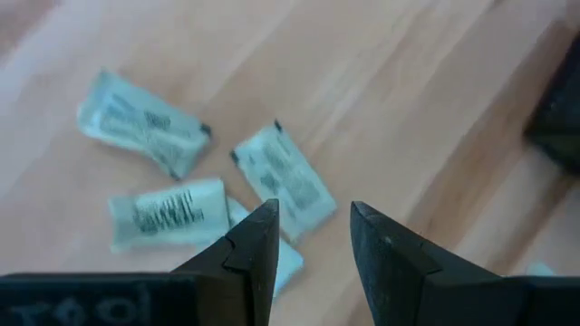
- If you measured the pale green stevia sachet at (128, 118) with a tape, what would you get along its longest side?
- 60 mm.
